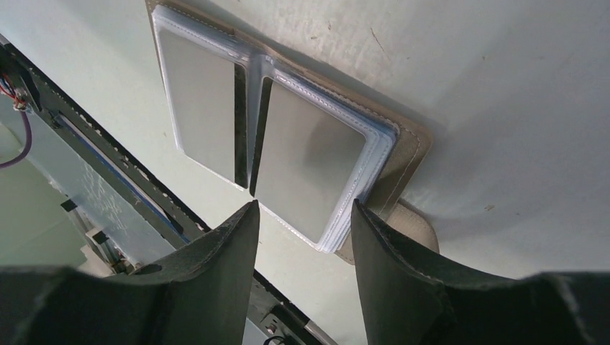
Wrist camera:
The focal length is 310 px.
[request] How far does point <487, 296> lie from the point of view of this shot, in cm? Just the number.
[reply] 4.1
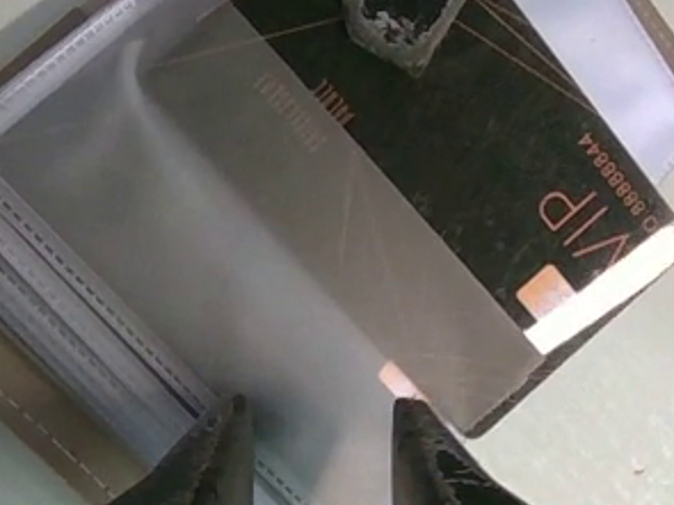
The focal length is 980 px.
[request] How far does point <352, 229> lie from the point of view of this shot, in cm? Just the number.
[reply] 16.2
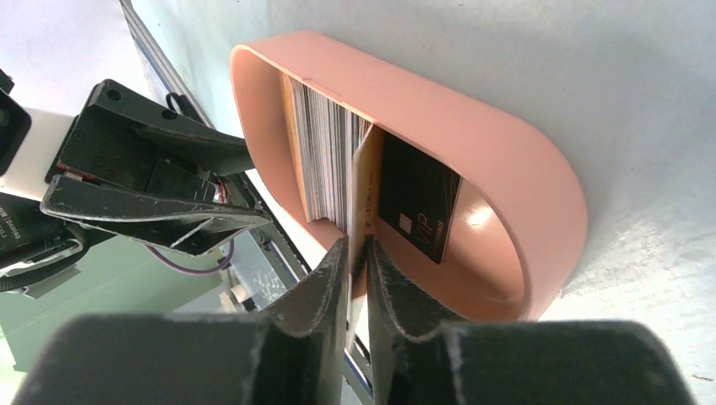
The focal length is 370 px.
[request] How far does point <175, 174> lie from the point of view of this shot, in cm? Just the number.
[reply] 27.0
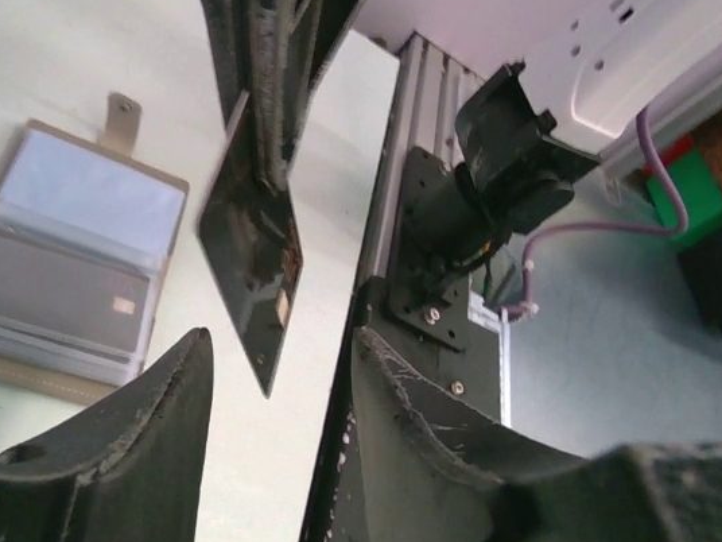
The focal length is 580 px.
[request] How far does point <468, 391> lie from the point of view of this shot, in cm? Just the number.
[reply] 42.0
